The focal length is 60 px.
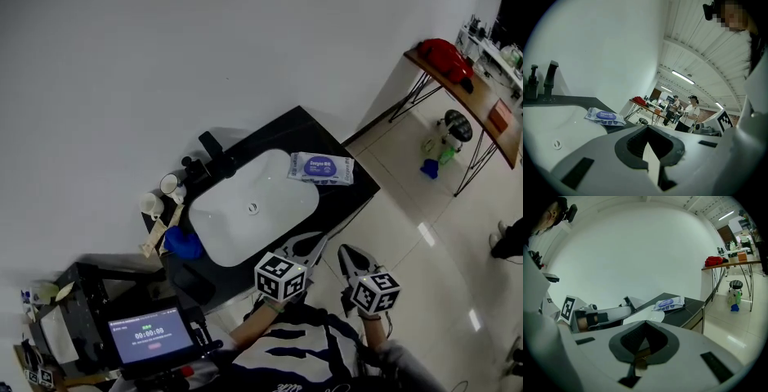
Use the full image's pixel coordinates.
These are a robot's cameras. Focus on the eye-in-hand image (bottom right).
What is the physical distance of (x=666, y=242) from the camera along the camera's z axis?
62.6 centimetres

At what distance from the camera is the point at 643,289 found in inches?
25.21

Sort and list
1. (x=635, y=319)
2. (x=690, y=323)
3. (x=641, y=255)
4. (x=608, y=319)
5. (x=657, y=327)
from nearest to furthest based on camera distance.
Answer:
(x=657, y=327) < (x=608, y=319) < (x=690, y=323) < (x=635, y=319) < (x=641, y=255)

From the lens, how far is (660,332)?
0.067 m

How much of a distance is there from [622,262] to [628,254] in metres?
0.118

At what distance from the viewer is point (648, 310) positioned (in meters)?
0.508

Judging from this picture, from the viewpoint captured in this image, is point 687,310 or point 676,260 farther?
point 676,260

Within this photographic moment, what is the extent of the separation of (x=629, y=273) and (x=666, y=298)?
0.457m

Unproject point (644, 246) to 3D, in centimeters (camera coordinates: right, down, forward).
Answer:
(-1.5, -57.7, 58.8)

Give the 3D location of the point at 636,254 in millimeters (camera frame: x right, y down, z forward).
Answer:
(-106, -441, 585)

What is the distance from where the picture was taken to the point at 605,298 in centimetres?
57.8

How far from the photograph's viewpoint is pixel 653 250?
2.008 feet

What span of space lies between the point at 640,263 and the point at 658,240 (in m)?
0.438

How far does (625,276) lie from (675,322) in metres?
0.597

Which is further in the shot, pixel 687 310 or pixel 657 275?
pixel 657 275

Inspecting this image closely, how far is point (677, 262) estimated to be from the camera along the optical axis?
678 millimetres

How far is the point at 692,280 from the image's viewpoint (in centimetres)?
74.8

